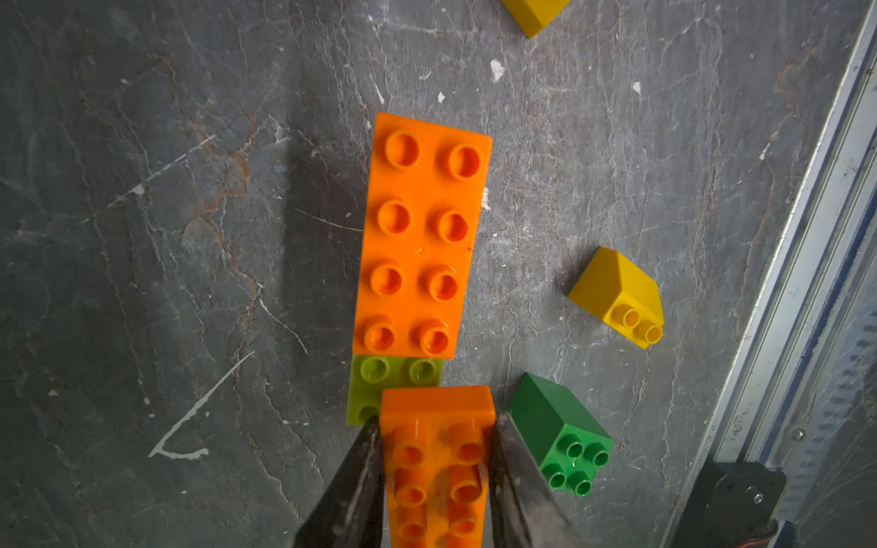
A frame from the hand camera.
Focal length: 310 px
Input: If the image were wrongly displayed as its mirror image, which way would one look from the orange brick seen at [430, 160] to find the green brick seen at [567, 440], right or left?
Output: Left
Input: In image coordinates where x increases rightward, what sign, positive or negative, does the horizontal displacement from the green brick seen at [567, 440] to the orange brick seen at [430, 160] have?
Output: Negative
